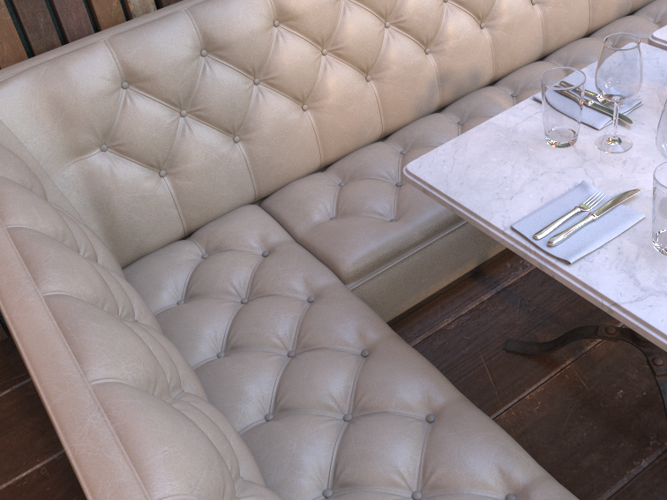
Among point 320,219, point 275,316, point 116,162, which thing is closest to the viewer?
point 275,316

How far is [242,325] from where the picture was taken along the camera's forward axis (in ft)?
6.35

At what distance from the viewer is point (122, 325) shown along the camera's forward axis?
1.28m

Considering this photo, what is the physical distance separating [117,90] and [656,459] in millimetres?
1624

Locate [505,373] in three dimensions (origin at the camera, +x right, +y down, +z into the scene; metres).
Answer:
(0.46, 0.33, 2.10)

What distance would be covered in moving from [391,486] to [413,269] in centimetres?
74

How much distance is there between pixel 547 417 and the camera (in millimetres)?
1976

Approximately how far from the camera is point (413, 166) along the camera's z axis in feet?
5.62

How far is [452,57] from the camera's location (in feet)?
8.29

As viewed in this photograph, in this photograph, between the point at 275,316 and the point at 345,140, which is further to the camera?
the point at 345,140

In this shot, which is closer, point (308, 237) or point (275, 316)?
point (275, 316)

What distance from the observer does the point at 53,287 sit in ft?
4.29

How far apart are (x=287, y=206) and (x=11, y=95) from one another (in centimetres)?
81

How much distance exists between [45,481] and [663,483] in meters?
1.51

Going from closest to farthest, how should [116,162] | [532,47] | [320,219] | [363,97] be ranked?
[116,162]
[320,219]
[363,97]
[532,47]

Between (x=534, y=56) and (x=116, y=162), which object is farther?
(x=534, y=56)

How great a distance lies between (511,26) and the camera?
8.55 ft

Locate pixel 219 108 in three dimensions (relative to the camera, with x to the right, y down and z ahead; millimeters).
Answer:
(-322, -398, 2179)

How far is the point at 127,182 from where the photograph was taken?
6.91ft

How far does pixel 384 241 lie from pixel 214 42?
28.6 inches

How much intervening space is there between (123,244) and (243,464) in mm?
919

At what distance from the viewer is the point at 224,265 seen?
2102mm

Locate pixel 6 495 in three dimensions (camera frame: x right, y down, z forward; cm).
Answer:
(-83, 62, 205)
